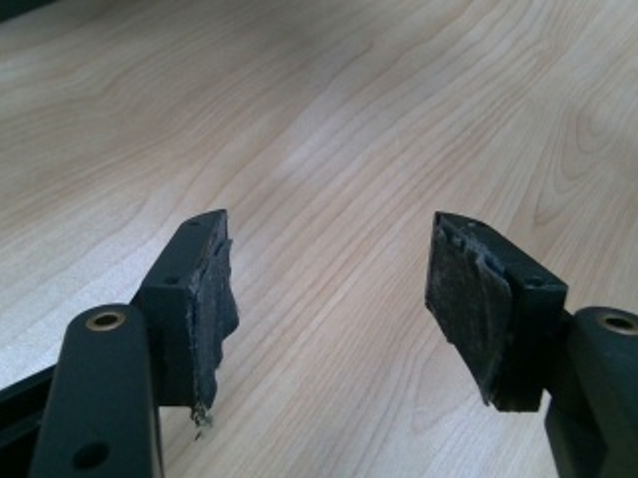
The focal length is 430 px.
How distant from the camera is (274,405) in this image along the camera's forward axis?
145 millimetres

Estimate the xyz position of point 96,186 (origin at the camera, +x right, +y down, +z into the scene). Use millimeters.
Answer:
(-81, -19, 152)

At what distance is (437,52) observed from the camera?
0.847ft

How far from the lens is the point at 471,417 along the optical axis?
0.170 meters

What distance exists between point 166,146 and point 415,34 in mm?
169

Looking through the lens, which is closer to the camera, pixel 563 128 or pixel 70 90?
pixel 70 90

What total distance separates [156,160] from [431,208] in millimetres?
124

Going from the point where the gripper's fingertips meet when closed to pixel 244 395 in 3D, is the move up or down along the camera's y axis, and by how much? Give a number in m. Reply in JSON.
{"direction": "down", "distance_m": 0.050}

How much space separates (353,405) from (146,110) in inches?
5.54

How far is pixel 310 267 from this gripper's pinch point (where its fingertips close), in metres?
0.060

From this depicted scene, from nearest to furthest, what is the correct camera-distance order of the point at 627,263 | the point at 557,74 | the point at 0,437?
the point at 0,437, the point at 627,263, the point at 557,74

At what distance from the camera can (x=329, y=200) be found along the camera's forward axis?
0.187 metres

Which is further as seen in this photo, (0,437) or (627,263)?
(627,263)

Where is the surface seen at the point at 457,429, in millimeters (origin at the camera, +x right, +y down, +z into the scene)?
(51, 71, 165)

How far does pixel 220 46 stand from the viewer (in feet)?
0.659

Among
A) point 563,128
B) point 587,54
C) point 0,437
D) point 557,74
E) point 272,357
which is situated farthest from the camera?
point 587,54

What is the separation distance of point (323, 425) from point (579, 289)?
0.487ft

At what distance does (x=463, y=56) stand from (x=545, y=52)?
2.97 inches

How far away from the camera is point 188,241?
0.090 m

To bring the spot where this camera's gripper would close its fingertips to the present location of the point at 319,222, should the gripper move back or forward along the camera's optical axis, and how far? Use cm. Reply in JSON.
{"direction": "forward", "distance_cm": 6.9}

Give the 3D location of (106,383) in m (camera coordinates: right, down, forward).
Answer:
(-0.029, 0.020, 0.057)

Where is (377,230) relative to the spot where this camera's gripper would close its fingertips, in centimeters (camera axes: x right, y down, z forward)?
(2.4, -0.6, 7.8)

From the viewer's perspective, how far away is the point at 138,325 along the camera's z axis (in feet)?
0.224

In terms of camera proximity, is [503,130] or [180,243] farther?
[503,130]

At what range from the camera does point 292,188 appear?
0.600ft

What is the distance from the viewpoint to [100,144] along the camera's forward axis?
0.159m
